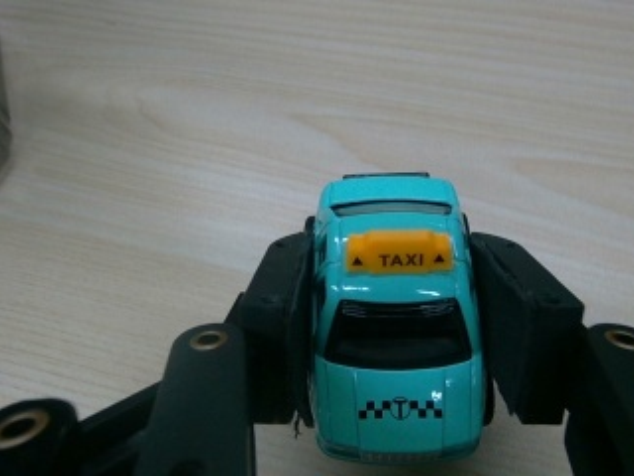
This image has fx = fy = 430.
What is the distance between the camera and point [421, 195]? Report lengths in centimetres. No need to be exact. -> 9 centimeters
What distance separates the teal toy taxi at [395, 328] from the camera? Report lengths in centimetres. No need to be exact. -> 8 centimeters
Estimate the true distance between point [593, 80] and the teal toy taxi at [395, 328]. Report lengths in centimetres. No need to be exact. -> 17 centimeters
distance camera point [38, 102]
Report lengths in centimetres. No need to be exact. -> 19 centimeters
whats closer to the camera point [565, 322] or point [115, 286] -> Point [565, 322]
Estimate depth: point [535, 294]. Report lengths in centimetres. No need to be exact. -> 7 centimeters
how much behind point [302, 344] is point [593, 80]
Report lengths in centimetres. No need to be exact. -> 10 centimeters
